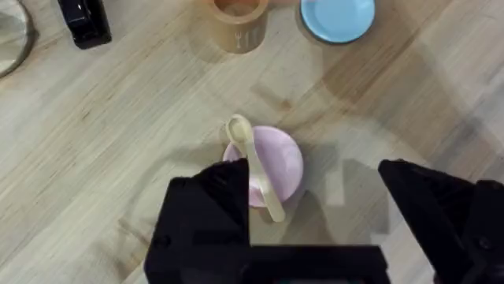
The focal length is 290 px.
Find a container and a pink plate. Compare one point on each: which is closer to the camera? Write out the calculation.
Container: at (235, 19), depth ≈ 25.5 cm
Pink plate: at (277, 162), depth ≈ 28.9 cm
Comparison: 25.5 < 28.9
Answer: container
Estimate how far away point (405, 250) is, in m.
0.285
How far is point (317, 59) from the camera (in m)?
0.312
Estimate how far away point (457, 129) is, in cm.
30.5
